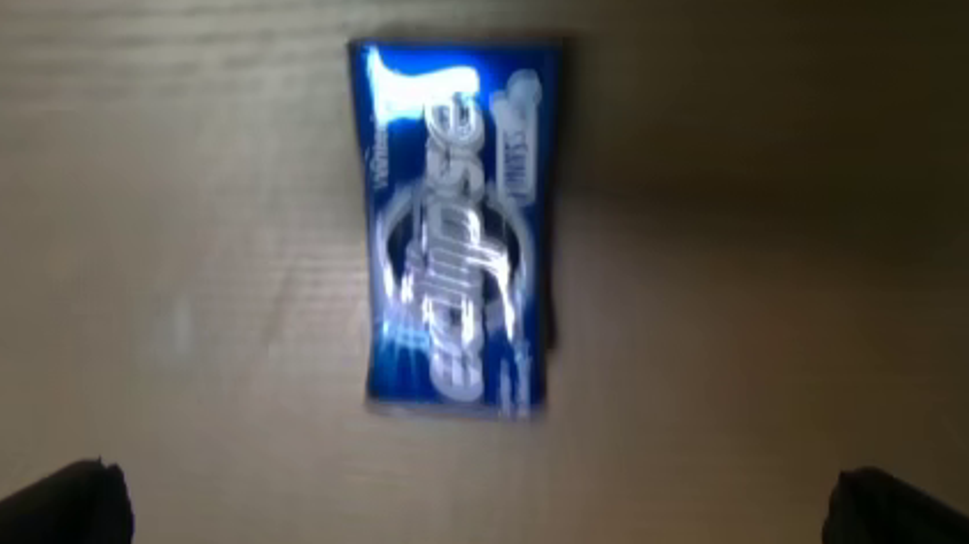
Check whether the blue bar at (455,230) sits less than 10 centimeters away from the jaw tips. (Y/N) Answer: Y
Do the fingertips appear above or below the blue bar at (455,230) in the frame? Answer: below
